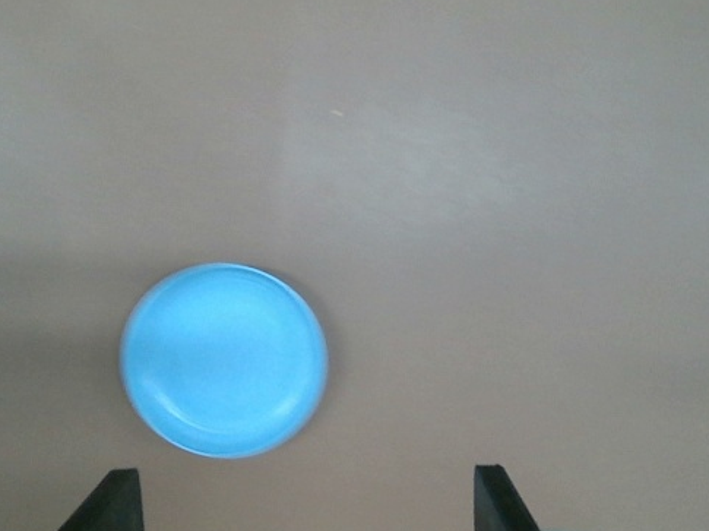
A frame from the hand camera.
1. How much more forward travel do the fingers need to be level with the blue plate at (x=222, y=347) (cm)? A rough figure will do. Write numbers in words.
forty-one centimetres
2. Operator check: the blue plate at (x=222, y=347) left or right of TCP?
left
